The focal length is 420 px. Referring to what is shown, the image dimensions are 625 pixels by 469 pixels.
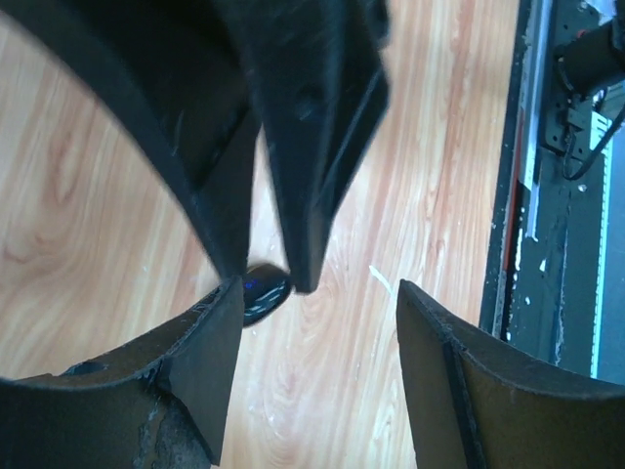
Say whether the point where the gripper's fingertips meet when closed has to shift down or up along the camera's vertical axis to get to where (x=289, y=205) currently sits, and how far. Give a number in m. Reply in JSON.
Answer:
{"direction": "up", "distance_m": 0.027}

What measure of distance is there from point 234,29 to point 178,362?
0.210ft

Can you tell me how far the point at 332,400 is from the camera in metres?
0.331

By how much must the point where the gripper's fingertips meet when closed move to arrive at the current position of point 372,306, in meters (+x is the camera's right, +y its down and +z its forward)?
(0.048, 0.041, 0.204)

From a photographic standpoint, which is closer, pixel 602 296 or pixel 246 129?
pixel 246 129

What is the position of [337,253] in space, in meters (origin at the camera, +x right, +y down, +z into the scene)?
(0.021, 0.016, 0.347)

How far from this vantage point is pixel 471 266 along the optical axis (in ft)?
1.302

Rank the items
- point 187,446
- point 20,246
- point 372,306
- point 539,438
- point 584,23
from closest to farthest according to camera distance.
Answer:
point 539,438 < point 187,446 < point 20,246 < point 372,306 < point 584,23

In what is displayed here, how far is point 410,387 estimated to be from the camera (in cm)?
12.1

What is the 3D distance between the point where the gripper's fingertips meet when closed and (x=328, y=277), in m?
0.194

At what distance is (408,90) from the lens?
15.47 inches

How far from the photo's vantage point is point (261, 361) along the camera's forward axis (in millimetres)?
315

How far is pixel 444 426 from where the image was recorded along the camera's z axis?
0.297 ft

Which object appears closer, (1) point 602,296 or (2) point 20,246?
(2) point 20,246

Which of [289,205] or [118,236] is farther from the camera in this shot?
[118,236]

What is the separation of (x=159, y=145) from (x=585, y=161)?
490mm

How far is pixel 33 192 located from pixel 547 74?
1.641 ft

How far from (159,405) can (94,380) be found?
1.1cm

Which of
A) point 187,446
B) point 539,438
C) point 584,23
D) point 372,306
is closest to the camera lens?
point 539,438

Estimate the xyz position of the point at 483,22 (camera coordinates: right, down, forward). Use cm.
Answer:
(18.1, -22.3, 44.0)

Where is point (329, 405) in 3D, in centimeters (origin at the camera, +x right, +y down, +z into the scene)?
(1.4, 13.5, 33.0)

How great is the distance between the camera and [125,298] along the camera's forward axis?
0.287m

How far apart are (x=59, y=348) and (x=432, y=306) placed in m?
0.252

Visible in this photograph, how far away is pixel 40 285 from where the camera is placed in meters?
0.270

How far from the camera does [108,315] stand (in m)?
0.282

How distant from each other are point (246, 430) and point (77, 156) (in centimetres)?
22.4

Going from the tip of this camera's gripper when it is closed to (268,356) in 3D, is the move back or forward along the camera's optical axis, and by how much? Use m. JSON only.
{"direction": "forward", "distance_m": 0.168}
